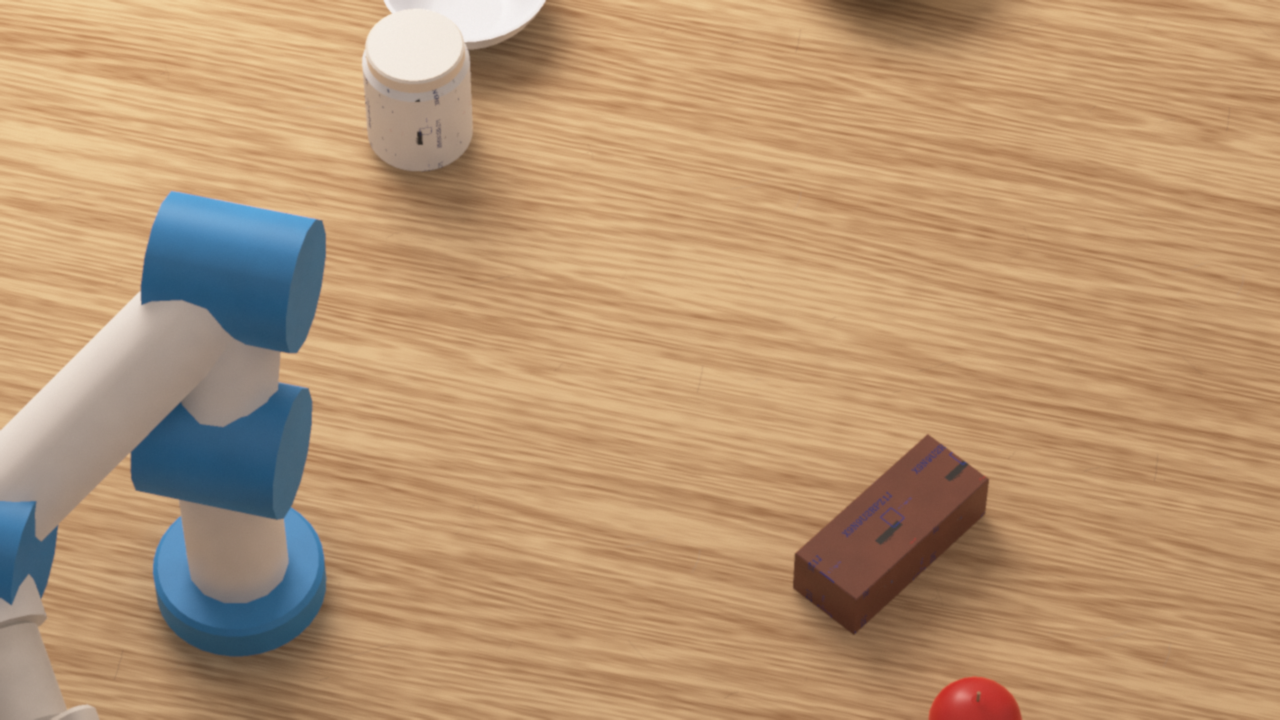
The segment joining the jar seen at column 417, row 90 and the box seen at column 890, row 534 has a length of 0.54 m.
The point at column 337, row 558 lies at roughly 3.23 m from the camera.
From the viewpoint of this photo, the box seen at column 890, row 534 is 3.19 m away.
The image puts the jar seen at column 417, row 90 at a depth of 3.38 m.
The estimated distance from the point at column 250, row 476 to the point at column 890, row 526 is 0.50 m.
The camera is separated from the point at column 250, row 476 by 3.01 m.
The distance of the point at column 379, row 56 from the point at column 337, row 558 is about 0.42 m.
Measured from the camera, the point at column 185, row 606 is 3.16 m away.
